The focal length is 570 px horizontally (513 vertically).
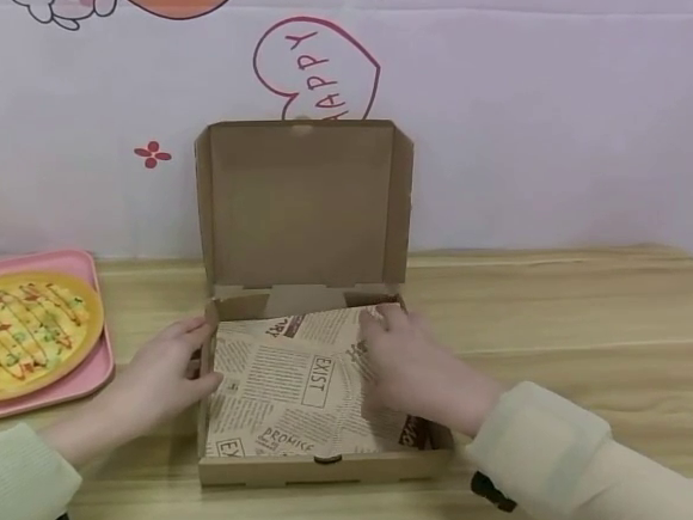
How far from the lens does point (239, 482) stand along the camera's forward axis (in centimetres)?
42.6

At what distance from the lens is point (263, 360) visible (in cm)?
51.5

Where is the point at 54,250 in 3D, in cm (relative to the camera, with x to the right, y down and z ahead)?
(-32.5, -1.2, 59.6)

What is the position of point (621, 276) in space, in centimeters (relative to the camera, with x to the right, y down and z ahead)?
(29.2, 1.9, 65.9)

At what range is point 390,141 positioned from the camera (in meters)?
0.547

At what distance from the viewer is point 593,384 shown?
54.2 cm

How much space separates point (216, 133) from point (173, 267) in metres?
0.186

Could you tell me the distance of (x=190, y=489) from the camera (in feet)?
1.380

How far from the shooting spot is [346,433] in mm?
466

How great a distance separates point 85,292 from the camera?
21.49 inches

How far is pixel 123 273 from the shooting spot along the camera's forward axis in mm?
594

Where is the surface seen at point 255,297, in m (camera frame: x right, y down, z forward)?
(-0.090, 0.041, 0.552)

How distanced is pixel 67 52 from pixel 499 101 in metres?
0.390

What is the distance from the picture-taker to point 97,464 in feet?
1.385

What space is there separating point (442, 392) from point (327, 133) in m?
0.289
